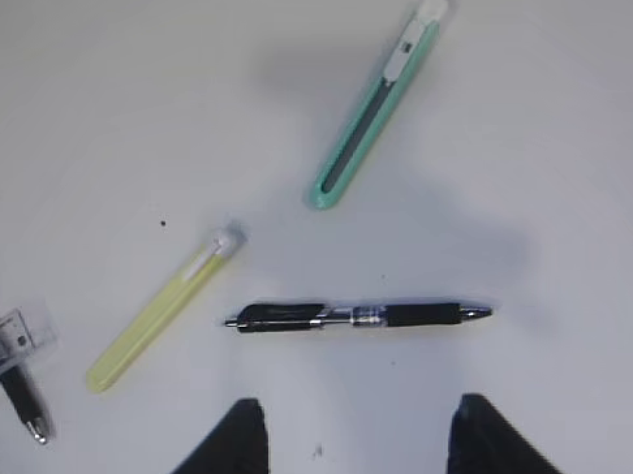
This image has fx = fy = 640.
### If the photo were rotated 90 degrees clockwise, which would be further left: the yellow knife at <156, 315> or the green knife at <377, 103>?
the yellow knife

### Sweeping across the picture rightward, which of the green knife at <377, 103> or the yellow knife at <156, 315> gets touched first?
the yellow knife

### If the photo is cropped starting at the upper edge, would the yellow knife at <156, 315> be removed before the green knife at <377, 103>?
no

